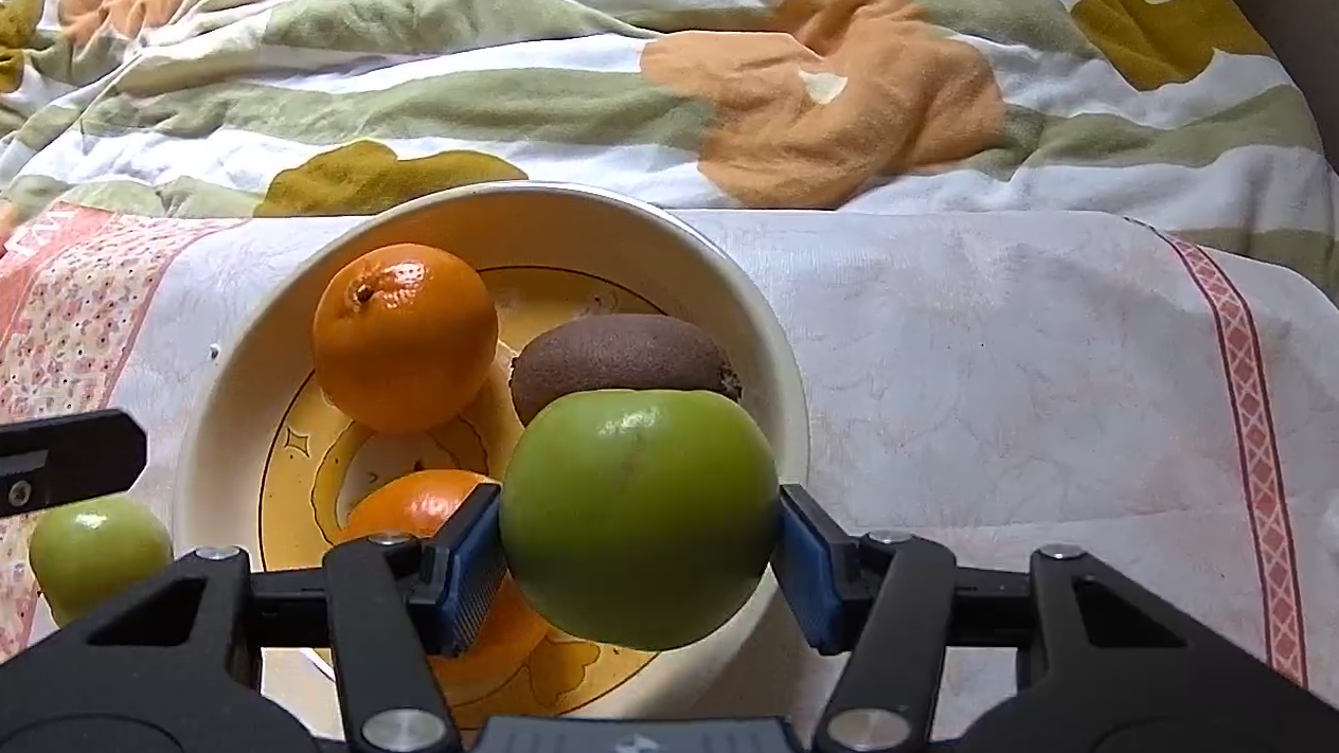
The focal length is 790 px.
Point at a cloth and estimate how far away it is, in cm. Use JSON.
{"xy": [1013, 382], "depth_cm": 23.9}
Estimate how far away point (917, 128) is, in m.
0.54
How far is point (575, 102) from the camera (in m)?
0.59
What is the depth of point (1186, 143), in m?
0.47
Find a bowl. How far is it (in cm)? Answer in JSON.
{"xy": [271, 464], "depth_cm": 25.3}
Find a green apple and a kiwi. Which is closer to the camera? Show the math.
Green apple: at (642, 502), depth ≈ 11.4 cm
Kiwi: at (607, 348), depth ≈ 22.0 cm
Comparison: 11.4 < 22.0
Answer: green apple
